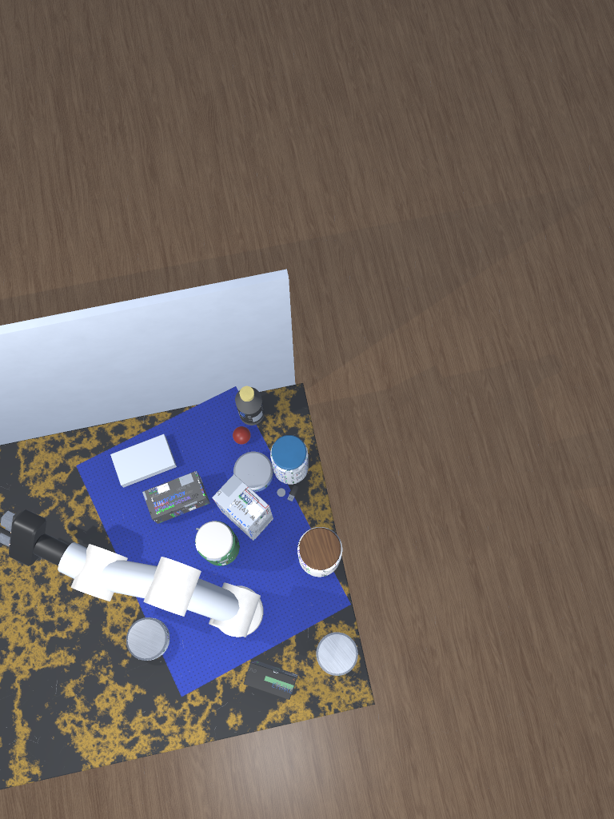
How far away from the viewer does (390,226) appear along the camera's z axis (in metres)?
2.768

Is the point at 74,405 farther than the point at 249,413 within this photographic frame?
Yes

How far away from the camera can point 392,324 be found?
2669 mm

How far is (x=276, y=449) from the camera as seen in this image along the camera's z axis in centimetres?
165.1

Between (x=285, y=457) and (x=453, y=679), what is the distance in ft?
3.598

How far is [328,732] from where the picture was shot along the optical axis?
2.324 meters

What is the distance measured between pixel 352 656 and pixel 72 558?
1.942ft

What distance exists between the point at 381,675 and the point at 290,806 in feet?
1.430

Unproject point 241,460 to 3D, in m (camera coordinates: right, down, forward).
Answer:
(-0.141, 0.110, 1.767)

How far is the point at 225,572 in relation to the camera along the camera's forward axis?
1735 millimetres

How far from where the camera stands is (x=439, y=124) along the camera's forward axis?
9.442ft

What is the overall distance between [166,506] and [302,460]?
308mm

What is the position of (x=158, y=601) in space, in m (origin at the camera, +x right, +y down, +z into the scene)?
(-0.260, 0.337, 1.426)

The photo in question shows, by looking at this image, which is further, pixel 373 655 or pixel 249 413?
pixel 373 655

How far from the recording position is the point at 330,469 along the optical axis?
2536mm

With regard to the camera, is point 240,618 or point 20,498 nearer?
point 240,618

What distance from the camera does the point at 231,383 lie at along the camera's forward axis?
7.683 feet
